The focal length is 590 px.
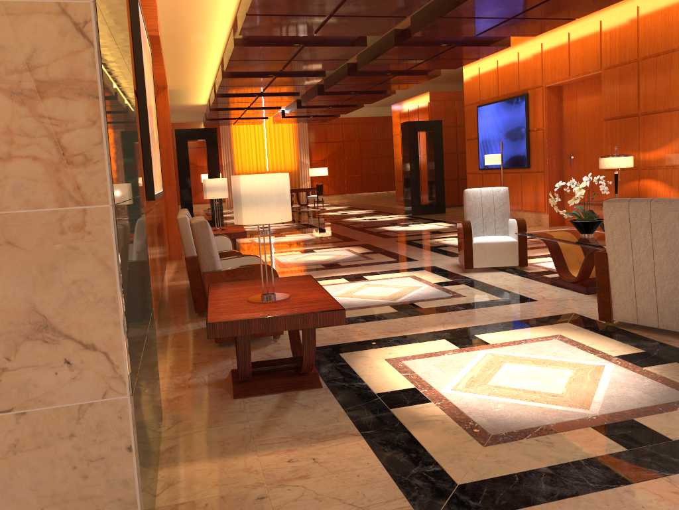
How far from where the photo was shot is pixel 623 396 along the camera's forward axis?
3.10 m

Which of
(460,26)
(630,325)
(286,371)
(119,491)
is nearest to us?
(119,491)

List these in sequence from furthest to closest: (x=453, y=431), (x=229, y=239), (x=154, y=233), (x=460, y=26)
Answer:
(x=460, y=26), (x=229, y=239), (x=154, y=233), (x=453, y=431)

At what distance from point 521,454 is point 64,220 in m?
2.05

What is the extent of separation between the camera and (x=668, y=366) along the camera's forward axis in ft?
11.4

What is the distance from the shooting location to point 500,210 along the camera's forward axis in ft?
23.8

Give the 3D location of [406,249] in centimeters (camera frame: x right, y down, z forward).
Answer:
(106, 28, 923)

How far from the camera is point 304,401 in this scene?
327 centimetres

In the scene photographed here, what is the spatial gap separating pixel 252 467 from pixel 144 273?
1.00 m

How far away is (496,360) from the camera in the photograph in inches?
149

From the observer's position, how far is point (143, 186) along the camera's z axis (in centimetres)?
397

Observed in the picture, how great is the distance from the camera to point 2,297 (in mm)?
1722

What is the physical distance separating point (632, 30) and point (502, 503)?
856 centimetres

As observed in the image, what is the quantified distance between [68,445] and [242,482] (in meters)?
0.86

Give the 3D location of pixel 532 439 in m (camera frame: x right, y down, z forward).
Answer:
(0.87, 0.95, 2.67)

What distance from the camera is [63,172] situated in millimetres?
1738

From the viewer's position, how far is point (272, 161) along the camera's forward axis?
85.4 feet

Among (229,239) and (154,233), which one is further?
(229,239)

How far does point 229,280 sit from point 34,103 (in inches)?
109

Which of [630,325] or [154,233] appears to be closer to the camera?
[630,325]

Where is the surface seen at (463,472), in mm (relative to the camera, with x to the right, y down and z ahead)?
(512, 991, 2419)

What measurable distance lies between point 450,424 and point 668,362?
162cm

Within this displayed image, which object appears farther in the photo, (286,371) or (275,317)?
(286,371)
